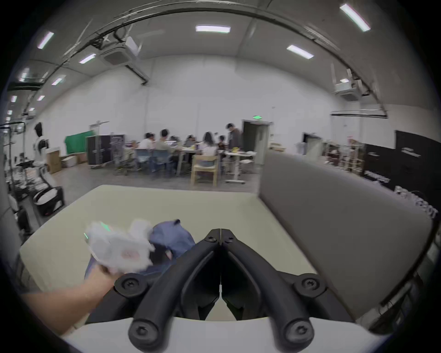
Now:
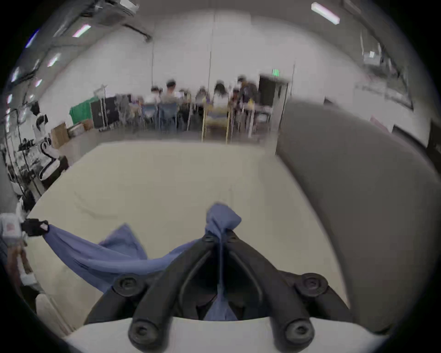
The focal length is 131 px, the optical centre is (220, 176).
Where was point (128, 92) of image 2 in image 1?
[122, 133]
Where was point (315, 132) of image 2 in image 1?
[286, 178]
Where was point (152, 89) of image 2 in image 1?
[146, 135]
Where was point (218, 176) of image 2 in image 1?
[213, 220]
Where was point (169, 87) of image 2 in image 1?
[162, 137]
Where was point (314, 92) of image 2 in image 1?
[292, 130]
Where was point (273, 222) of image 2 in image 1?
[258, 250]
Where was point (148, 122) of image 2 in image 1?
[141, 166]
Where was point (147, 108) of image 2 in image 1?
[140, 153]
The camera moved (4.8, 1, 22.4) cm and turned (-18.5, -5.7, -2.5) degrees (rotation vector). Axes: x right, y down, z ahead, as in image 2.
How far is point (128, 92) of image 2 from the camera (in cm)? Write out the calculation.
In image 1: (122, 133)
Lens distortion: too large to triangulate
Depth ≈ 436.9 cm
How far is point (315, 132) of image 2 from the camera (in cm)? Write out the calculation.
In image 1: (286, 178)
Lens distortion: too large to triangulate
Depth ≈ 58.4 cm
